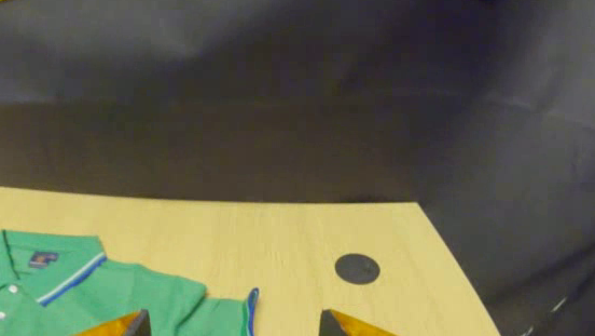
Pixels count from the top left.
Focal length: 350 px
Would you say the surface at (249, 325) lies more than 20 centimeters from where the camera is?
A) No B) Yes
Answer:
B
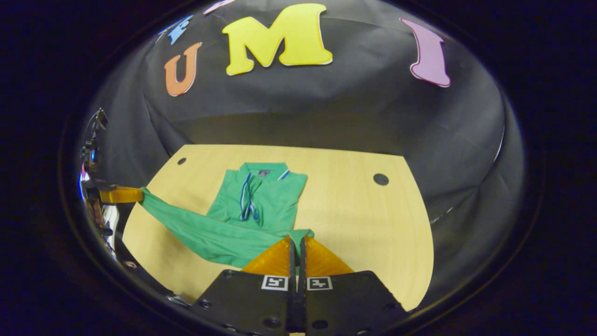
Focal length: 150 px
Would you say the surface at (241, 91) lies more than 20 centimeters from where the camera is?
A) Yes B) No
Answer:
A
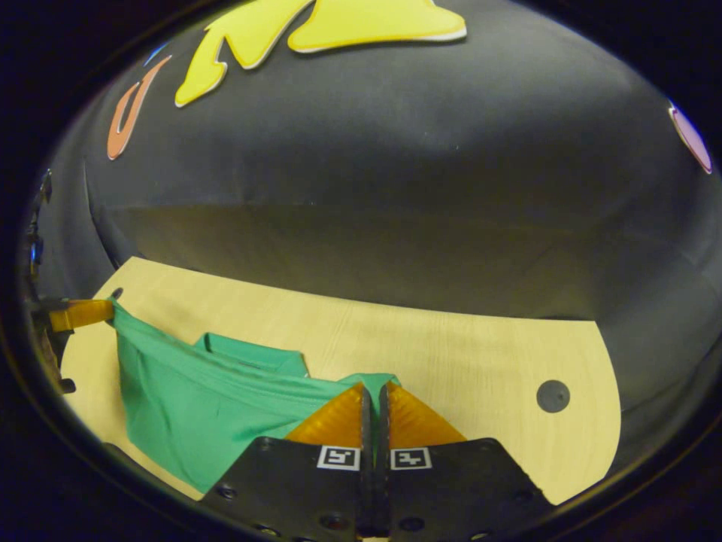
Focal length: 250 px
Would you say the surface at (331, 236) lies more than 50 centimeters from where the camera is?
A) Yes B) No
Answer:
B
